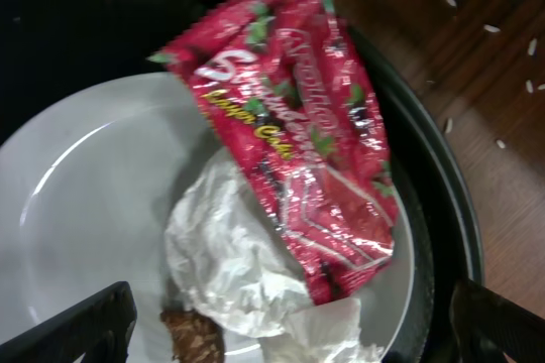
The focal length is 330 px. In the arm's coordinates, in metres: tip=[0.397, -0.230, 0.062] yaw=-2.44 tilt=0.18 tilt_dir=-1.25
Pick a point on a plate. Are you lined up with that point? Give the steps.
Plate: at (87, 176)
Going straight down, the gripper lands at: (286, 232)
Error right in the picture ≈ -0.084 m
Error up in the picture ≈ 0.021 m
Picture right, in the arm's axes = (cos(yaw), sin(yaw)) = (cos(-2.44), sin(-2.44)) = (-0.764, -0.645)
Picture up, in the arm's axes = (-sin(yaw), cos(yaw)) = (0.645, -0.764)
Move = error right × picture right + error up × picture up = -0.084 × (-0.764, -0.645) + 0.021 × (0.645, -0.764) = (0.078, 0.038) m
Goal = tip + move = (0.397, -0.230) + (0.078, 0.038) = (0.475, -0.192) m
Length of the move = √(0.078² + 0.038²) = 0.087 m
Lined up (within 0.02 m)? 0.087 ≥ 0.02, so no
